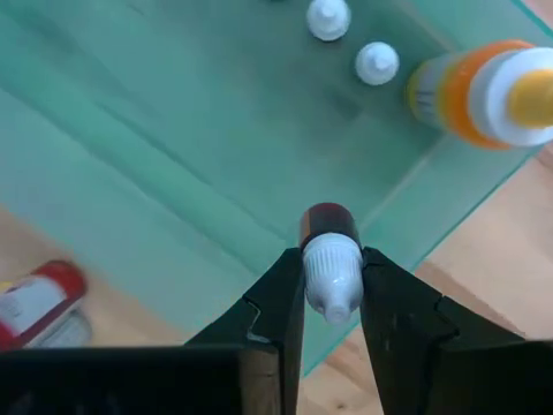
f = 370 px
Depth to the taller yellow-orange dropper bottle at (500, 97), please. Report lengths in cm. A rough figure will do. Format: JSON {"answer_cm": 10}
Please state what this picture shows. The picture shows a black gripper with a small, white-capped dark bottle between its jaws, above a translucent green surface with other containers nearby.
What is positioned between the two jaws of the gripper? A small dark bottle with a ribbed white cap is between the gripper's jaws.
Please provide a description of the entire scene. A black gripper extends from the bottom of the view, with a small dark bottle with a white cap between its jaws. Beneath it is a translucent green surface, with two white caps and an orange bottle with a white and yellow top toward the upper right. A light wooden surface is visible around the green one, and a red container with a pale label lies at the lower left.
